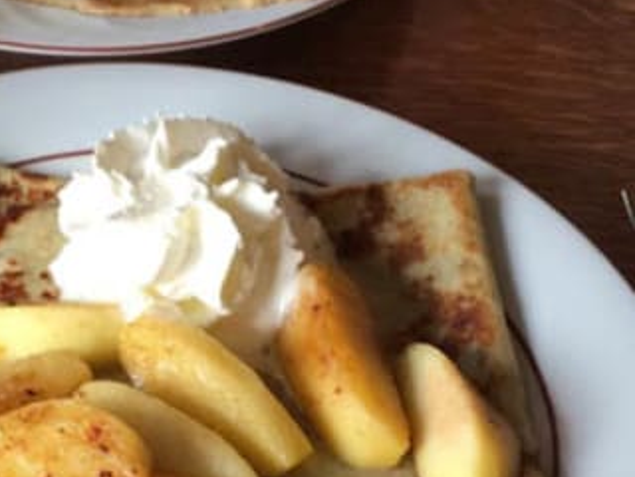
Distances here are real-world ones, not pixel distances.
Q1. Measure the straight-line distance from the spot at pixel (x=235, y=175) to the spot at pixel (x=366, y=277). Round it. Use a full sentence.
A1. distance from the spot at pixel (x=235, y=175) to the spot at pixel (x=366, y=277) is roughly 5 cm

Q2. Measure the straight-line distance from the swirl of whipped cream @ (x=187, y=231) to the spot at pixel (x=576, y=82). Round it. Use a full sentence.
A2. distance from the swirl of whipped cream @ (x=187, y=231) to the spot at pixel (x=576, y=82) is roughly 20 cm

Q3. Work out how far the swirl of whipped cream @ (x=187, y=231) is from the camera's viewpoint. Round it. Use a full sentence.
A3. From the lens, the swirl of whipped cream @ (x=187, y=231) is about 65 cm away.

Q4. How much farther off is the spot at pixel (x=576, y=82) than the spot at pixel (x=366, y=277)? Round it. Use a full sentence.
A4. From the viewpoint, the spot at pixel (x=576, y=82) is farther than the spot at pixel (x=366, y=277) by approximately 11 cm.

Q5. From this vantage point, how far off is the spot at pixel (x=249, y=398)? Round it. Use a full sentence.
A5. The spot at pixel (x=249, y=398) lies at roughly 61 cm from the camera.

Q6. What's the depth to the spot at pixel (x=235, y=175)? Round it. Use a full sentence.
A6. Seen from the camera, the spot at pixel (x=235, y=175) lies at a depth of 67 cm.

